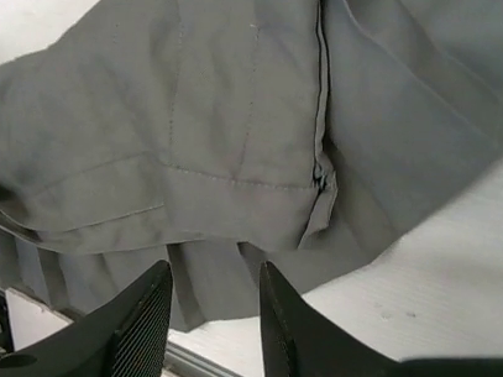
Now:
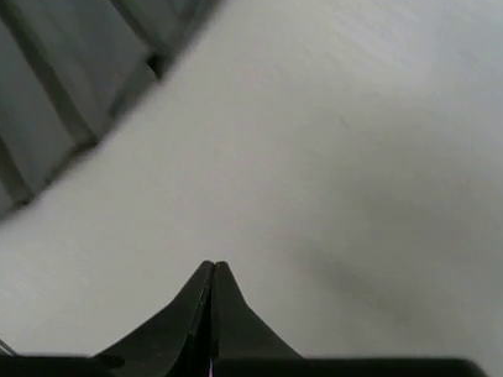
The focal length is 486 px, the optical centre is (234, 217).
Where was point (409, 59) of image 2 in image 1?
out of view
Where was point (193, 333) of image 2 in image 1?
on the gripper
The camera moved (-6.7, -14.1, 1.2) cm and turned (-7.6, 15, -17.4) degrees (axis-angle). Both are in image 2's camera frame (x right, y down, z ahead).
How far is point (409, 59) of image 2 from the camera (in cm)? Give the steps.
In image 1: out of view, so can't triangulate
Depth ≈ 21.3 cm
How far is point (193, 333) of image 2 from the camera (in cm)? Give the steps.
In image 1: it moves with the camera, so can't triangulate
Depth ≈ 9.1 cm
